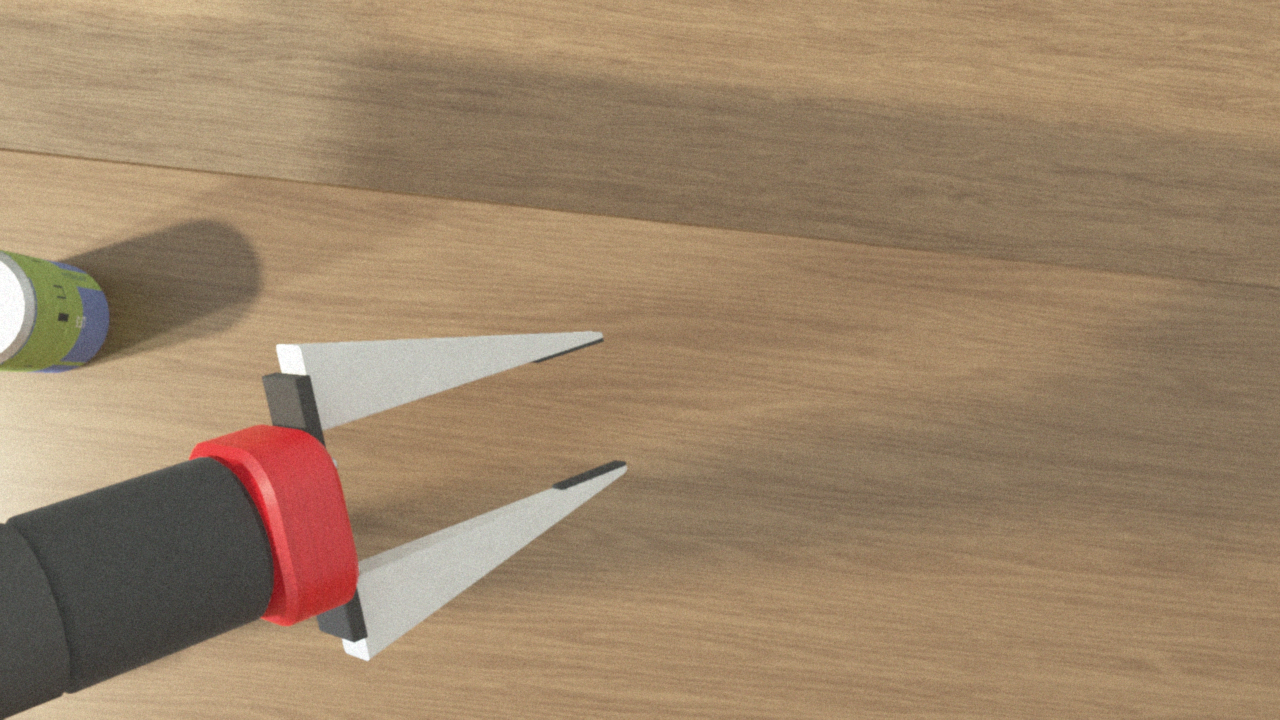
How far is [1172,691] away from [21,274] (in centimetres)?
69.9

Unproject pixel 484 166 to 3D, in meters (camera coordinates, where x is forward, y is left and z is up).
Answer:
(1.645, 0.167, 0.208)

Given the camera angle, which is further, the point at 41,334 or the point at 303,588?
the point at 41,334

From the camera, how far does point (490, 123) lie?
64.78 inches

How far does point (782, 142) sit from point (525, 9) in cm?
31.1

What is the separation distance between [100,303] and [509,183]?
0.773 m

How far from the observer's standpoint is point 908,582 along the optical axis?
92.2 centimetres

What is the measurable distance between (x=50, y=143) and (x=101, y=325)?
2.716 feet

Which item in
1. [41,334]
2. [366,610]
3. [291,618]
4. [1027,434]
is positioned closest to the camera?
[291,618]

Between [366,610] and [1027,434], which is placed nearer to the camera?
[366,610]

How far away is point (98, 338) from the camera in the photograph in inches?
35.80

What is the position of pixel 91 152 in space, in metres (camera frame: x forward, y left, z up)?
(1.645, 0.588, 0.223)

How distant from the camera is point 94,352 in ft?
3.007

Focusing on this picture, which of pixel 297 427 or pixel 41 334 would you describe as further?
pixel 41 334

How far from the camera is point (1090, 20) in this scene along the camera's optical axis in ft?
5.407

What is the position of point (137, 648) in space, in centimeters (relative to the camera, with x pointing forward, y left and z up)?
(43.3, 14.2, -8.1)

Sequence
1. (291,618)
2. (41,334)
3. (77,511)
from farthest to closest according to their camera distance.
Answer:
1. (41,334)
2. (291,618)
3. (77,511)

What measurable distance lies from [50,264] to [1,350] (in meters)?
0.082

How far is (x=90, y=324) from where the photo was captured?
2.921ft

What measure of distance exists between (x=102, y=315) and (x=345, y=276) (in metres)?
0.144

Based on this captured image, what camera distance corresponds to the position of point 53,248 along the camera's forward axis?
926mm

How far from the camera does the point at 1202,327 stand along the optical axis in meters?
0.925

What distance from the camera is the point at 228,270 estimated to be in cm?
92.6
